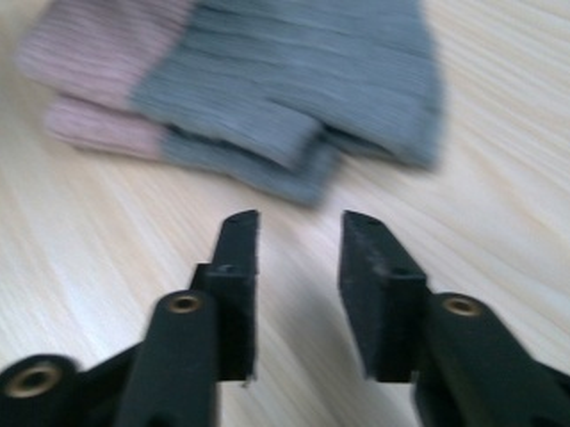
Of pixel 252,41 and pixel 389,287, the one sitting further away is pixel 252,41.
Of pixel 358,331 and pixel 59,242, the one sitting further away is pixel 59,242.
Of pixel 166,191 and pixel 47,107, the one sitting further away is pixel 47,107.
Pixel 488,128 appears at a camera distance of 16cm.
Straight-line distance, pixel 252,41 to pixel 488,128: 11cm.
distance from pixel 59,242 to pixel 166,191 is roughly 4cm
